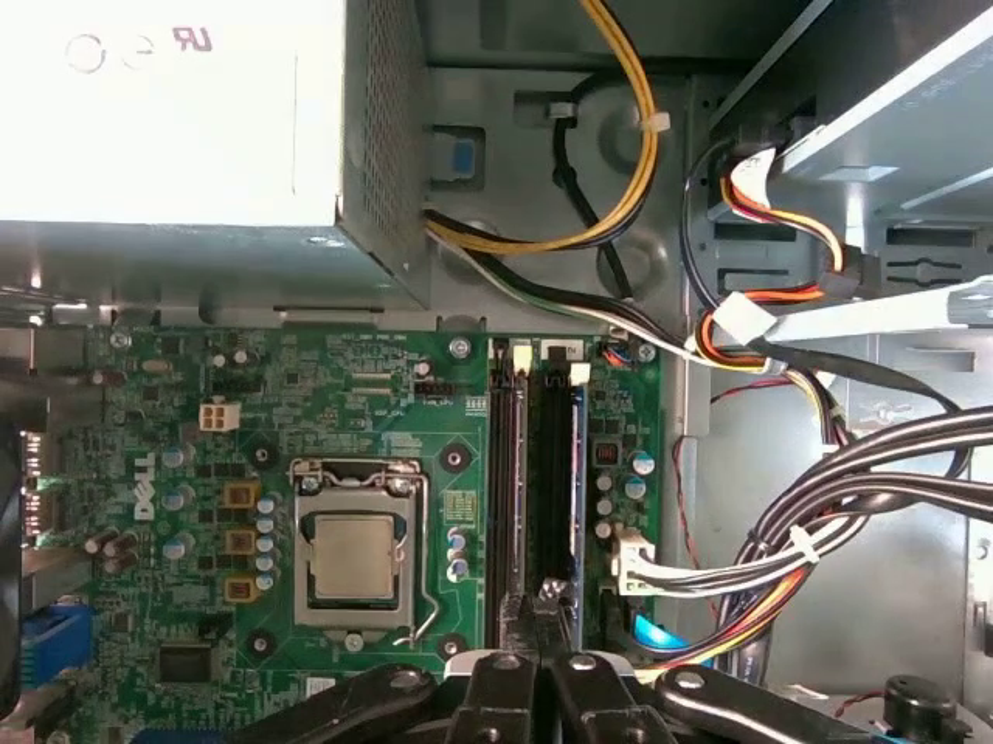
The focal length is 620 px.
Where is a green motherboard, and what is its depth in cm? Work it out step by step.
Position in the image: (211, 414)
Endpoints: (39, 535), (484, 535)
Span in pixels = 484 − 39 = 445 px
True span ≈ 17.2 cm
Depth = focal length × true span / span in pixels = 620 × 17.2 / 445 = 24.0 cm
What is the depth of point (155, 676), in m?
0.240
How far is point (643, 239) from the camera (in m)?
0.252
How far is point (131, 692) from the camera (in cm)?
24.1
